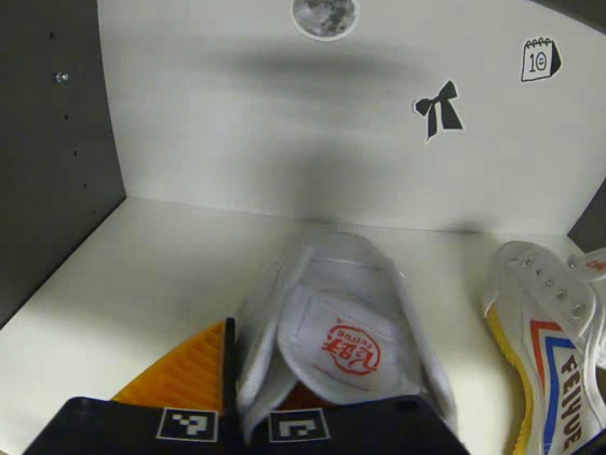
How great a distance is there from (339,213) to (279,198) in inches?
2.94

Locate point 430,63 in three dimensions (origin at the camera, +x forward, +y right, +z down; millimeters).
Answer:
(263, 121, -160)

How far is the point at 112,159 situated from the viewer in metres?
0.328

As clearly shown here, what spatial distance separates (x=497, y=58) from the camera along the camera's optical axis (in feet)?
0.832

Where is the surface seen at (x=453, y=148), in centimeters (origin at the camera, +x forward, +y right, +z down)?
(33.1, 16.0, -8.7)

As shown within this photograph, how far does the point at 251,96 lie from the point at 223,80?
3.1cm

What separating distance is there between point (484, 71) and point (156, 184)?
1.254 feet

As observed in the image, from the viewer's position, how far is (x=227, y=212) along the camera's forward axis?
0.389 metres

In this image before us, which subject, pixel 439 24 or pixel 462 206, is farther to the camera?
pixel 462 206

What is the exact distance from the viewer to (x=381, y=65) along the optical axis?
268 millimetres

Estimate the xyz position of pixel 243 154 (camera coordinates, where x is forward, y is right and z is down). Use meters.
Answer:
(0.342, -0.061, -0.085)

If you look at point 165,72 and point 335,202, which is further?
point 335,202

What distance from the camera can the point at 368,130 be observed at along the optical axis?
319mm

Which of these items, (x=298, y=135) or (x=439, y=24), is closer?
(x=439, y=24)

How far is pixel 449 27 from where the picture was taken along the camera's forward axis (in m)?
0.236

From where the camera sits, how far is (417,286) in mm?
329

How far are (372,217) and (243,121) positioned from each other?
19.8 cm

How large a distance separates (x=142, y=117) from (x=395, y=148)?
264 mm

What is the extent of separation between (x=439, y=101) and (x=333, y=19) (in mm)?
132

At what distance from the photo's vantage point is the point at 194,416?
69 mm

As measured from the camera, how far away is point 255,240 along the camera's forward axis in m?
0.355
